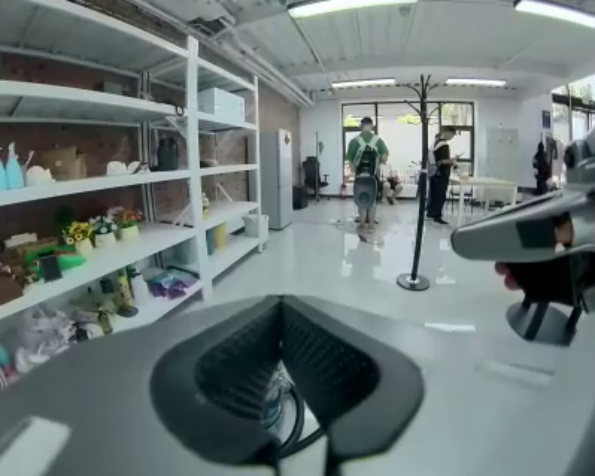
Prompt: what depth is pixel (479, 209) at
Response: 13.7 ft

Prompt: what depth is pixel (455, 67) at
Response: 8.9 ft

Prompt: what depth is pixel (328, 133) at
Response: 17.4 ft

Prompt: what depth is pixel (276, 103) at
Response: 13.2 ft

